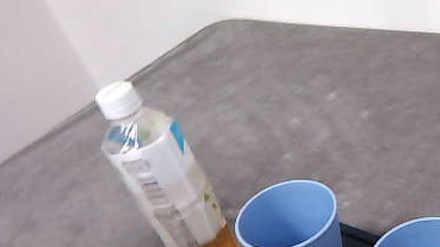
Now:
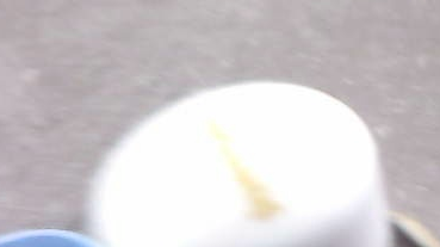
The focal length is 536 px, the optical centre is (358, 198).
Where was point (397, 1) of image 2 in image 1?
out of view
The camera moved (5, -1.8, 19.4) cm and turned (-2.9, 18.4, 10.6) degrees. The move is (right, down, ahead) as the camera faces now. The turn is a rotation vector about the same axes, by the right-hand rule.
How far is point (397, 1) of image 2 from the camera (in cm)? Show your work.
In image 1: out of view, so can't triangulate
Estimated depth ~ 48.2 cm
